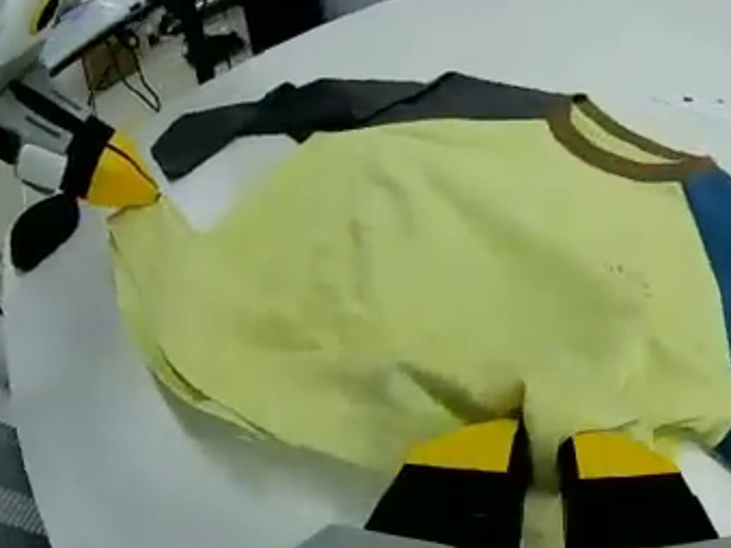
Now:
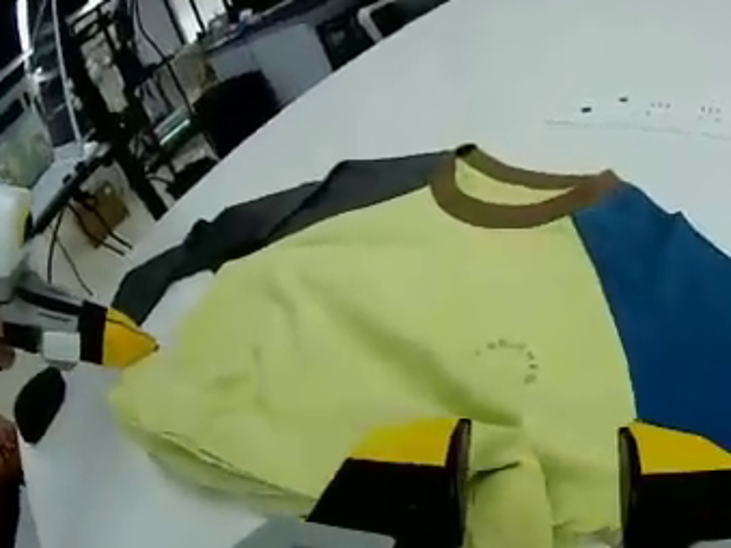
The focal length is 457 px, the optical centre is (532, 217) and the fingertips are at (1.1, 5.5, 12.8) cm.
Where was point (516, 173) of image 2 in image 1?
[627, 133]
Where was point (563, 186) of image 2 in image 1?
[670, 157]
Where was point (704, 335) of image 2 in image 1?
out of view
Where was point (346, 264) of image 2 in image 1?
[460, 165]
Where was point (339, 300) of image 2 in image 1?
[454, 197]
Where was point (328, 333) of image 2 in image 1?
[443, 223]
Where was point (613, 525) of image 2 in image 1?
[716, 430]
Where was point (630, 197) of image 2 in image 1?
[726, 183]
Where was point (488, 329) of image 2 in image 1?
[604, 254]
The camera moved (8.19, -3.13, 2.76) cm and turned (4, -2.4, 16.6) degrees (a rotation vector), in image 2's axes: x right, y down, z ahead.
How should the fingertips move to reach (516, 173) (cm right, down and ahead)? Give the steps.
Same point in image 1: (627, 133)
Lens distortion: small
Without the rotation = (627, 133) rotated by (-4, 2.4, -16.6) degrees = (622, 138)
Parallax in x = 622 - 516 = 106 px
Pixels from centre = 622 - 532 = 90 px
Depth = (focal length * move right - pixels from centre * move ahead) / parallax = (457 * 8.19 - 90 * 2.76) / 106 = (3742.83 - 248.4) / 106 = 3494.43 / 106 = 33.0 cm
Right of the camera = (x - centre x) * depth / focal length = (516 - 532) * 33.0 / 457 = -1.2 cm
Down from the camera = (y - centre y) * depth / focal length = (173 - 217) * 33.0 / 457 = -3.2 cm
Offset = (right, down, depth) - fingertips = (-1.2, -3.2, 33.0) - (1.1, 5.5, 12.8) = (-2.3, -8.7, 20.2) cm
Between the fingers? no
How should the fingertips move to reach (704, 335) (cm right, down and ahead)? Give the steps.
Same point in image 1: out of view, so can't triangulate
Depth by eye ~ 19.2 cm
Right of the camera ~ 7.8 cm
Down from the camera ~ 5.4 cm
Offset = (right, down, depth) - fingertips = (7.8, 5.4, 19.2) - (1.1, 5.5, 12.8) = (6.7, -0.1, 6.4) cm
Between the fingers? no
